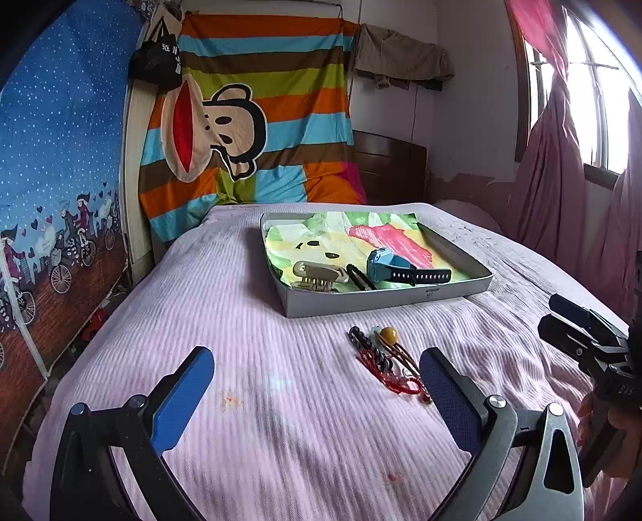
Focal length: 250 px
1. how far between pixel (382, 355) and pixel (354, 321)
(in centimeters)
5.6 centimeters
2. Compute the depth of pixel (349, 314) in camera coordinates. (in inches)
10.5 inches
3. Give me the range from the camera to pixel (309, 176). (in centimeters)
132.8 centimeters
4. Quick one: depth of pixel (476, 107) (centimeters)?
108.0 centimeters
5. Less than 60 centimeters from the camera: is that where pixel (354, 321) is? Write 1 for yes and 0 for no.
1
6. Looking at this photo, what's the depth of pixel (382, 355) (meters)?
0.211 meters
